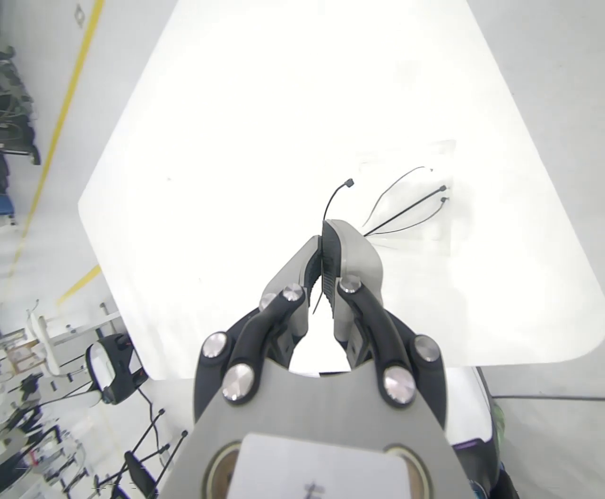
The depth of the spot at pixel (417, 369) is 6 cm.
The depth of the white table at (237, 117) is 31 cm.
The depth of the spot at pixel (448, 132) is 20 cm.
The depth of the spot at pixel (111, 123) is 169 cm.
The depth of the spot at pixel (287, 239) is 31 cm.
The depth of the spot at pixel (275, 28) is 26 cm.
